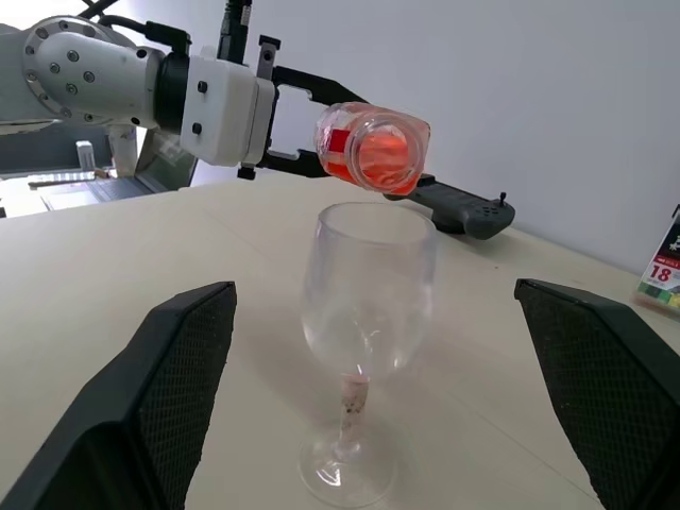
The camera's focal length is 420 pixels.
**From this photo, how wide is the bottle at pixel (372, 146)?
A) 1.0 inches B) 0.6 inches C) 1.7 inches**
C)

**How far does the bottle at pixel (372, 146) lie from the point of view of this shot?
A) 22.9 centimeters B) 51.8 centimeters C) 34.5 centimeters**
A)

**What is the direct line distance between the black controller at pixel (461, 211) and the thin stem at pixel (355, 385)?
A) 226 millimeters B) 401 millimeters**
B)

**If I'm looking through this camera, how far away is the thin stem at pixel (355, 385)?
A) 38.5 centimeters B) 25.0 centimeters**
B)

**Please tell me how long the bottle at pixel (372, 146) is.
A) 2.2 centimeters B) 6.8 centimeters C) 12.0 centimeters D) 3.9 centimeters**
B)

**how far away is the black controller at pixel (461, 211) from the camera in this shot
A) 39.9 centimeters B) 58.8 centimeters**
B)

